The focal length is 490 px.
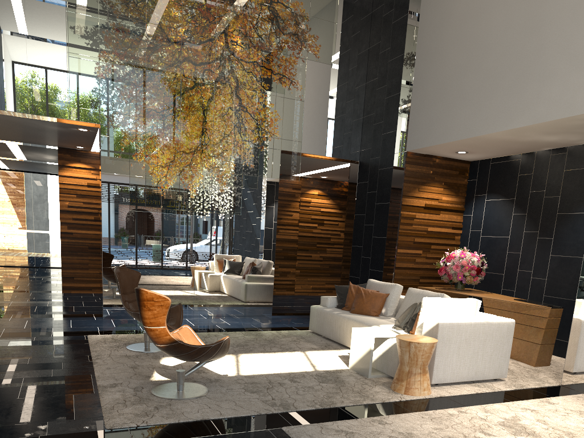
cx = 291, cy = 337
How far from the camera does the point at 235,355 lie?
5.71 m

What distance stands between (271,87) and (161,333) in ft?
15.6

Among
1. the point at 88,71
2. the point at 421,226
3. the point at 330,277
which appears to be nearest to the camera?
the point at 88,71

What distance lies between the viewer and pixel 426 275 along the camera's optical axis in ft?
27.0

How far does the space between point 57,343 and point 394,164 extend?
222 inches

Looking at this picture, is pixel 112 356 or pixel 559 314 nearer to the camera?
pixel 112 356

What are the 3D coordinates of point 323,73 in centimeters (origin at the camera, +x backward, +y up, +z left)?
(-822, 441, -53)

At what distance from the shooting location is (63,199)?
9610 millimetres

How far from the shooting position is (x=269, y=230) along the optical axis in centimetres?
840

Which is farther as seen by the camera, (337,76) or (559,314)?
(337,76)

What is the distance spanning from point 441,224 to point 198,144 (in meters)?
4.09

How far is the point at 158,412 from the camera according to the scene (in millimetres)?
3777

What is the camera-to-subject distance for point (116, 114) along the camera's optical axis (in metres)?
6.27

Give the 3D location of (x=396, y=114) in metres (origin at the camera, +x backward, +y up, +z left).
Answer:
(-7.80, 3.54, -1.66)

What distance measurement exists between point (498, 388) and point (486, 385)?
0.39 ft

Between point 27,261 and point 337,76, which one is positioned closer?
point 337,76

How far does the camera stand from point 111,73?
6.15 m

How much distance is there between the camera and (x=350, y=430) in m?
3.65

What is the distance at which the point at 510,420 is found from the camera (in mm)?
4097

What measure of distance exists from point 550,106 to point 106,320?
20.8 ft

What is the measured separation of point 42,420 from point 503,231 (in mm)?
6823

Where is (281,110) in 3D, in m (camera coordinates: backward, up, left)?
(-7.13, 3.28, 0.15)

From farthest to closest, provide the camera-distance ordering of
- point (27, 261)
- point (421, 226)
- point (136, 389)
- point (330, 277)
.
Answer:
point (27, 261), point (330, 277), point (421, 226), point (136, 389)
